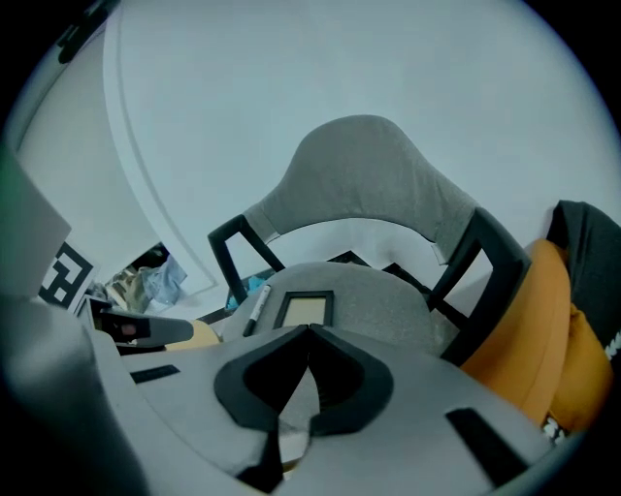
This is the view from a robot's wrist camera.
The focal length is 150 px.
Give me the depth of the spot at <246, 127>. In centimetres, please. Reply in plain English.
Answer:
The depth of the spot at <246, 127> is 47.7 centimetres.
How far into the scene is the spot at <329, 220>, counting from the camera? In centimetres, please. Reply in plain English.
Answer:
The spot at <329, 220> is at a depth of 43.9 centimetres.
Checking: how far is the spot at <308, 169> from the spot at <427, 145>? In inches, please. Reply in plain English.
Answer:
Measured in 3D, the distance from the spot at <308, 169> to the spot at <427, 145> is 16.1 inches.
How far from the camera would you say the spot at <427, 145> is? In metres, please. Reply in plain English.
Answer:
The spot at <427, 145> is at a depth of 0.346 metres.
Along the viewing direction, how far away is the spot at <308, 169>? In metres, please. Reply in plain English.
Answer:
Along the camera's viewing axis, the spot at <308, 169> is 0.381 metres out.
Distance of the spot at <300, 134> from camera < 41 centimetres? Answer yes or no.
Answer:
no
